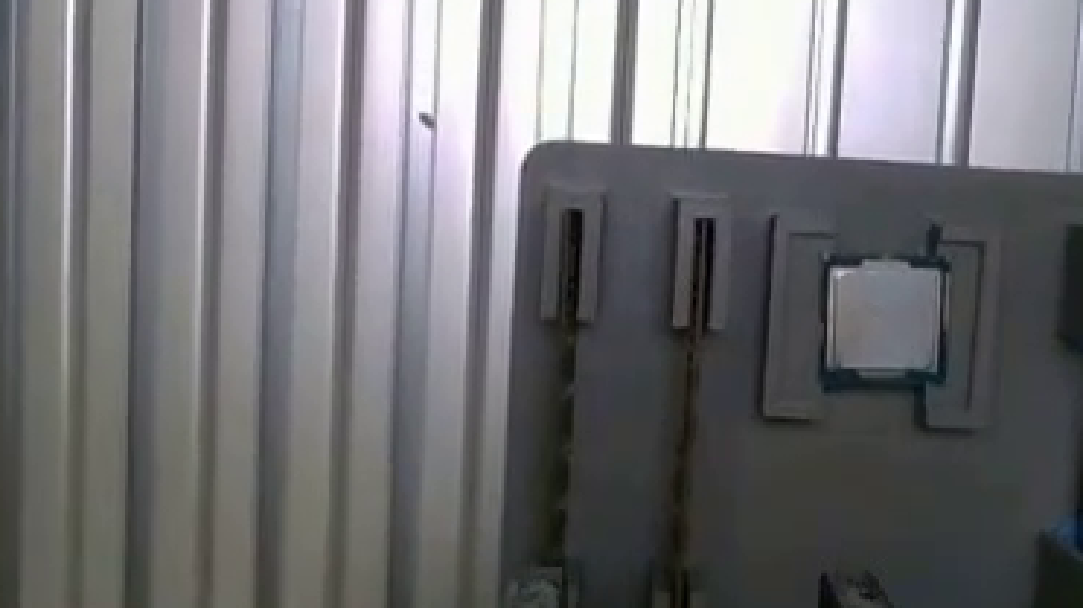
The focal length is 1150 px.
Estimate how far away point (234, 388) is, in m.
0.34
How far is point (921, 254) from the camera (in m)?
0.33
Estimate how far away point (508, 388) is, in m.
0.34
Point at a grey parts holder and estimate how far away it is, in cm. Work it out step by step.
Location: (676, 269)
Edges: (510, 472), (1077, 507)
Span in the image = sqrt((1077 - 510)^2 + (507 - 472)^2) = 568 px
Physical span ≈ 16.9 cm
Distance = focal length * physical span / span in the image = 1150 * 16.9 / 568 = 34.2 cm
